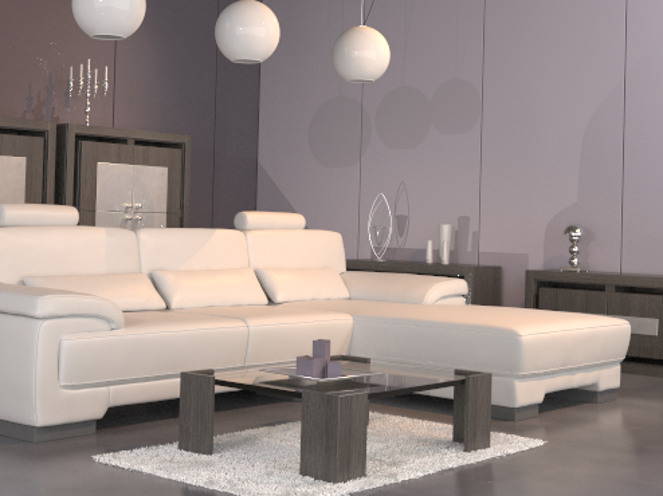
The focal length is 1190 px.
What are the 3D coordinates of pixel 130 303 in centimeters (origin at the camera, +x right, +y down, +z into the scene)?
(-87, 24, 512)

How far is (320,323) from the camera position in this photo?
17.6 ft

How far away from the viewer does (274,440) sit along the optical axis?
4.37 meters

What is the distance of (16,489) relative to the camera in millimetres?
3509

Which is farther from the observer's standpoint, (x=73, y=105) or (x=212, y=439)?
(x=73, y=105)

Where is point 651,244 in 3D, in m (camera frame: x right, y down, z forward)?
(1.91, -0.02, 7.23)

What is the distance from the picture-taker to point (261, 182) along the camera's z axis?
917cm

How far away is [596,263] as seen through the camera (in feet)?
24.4

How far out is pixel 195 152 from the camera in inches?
341

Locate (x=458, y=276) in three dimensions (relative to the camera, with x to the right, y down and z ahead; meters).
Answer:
(0.83, 0.19, 7.94)

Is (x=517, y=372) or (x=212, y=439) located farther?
(x=517, y=372)

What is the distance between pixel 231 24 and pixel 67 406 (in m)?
2.02

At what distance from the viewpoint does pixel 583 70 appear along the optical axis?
24.6ft

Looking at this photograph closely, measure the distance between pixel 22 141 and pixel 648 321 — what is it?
376 cm

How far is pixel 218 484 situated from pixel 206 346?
48.0 inches

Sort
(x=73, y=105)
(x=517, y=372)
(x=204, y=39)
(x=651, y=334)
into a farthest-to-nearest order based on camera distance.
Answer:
1. (x=204, y=39)
2. (x=73, y=105)
3. (x=651, y=334)
4. (x=517, y=372)

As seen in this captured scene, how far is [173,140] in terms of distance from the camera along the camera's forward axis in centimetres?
794

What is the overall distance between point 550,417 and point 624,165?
258 centimetres

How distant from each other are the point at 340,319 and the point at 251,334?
0.61 m

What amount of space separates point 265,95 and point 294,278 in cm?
338

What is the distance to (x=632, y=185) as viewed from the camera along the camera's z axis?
7.30 m

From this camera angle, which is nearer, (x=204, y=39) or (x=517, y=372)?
(x=517, y=372)

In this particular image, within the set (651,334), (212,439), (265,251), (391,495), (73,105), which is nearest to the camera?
(391,495)
